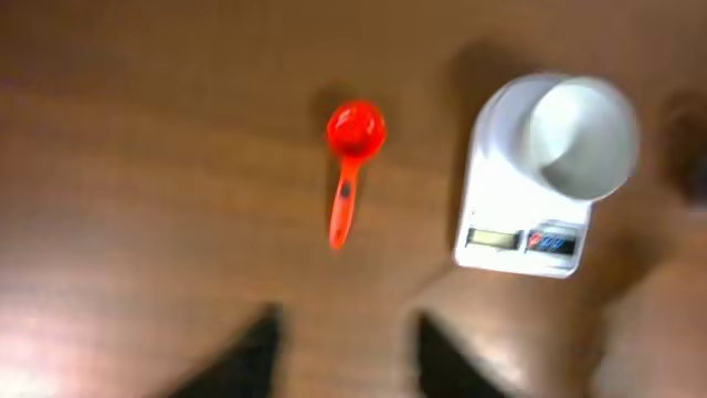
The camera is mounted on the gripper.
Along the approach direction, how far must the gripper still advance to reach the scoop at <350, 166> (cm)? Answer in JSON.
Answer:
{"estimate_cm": 31.1}
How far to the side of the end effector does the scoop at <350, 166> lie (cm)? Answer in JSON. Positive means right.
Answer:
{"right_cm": -0.4}
